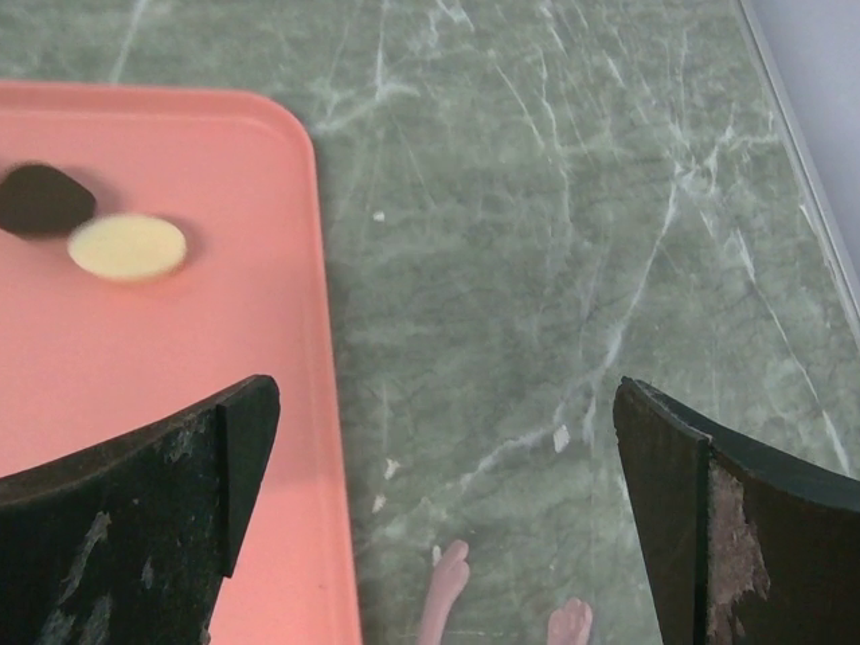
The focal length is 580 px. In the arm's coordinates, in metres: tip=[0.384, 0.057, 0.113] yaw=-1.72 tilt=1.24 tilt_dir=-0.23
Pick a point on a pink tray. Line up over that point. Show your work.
Pink tray: at (45, 356)
Where the gripper would land: (397, 451)
Error right in the picture ≈ -0.137 m
Error up in the picture ≈ 0.029 m
Picture right, in the arm's axes = (cos(yaw), sin(yaw)) = (cos(-1.72), sin(-1.72)) = (-0.149, -0.989)
Picture up, in the arm's axes = (-sin(yaw), cos(yaw)) = (0.989, -0.149)
Move = error right * picture right + error up * picture up = -0.137 * (-0.149, -0.989) + 0.029 * (0.989, -0.149) = (0.049, 0.131) m
New position = tip + move = (0.384, 0.057) + (0.049, 0.131) = (0.433, 0.188) m
Distance to move = sqrt(0.049^2 + 0.131^2) = 0.140 m
Lined up to begin with (within 0.02 m)? 0.140 >= 0.02, so no
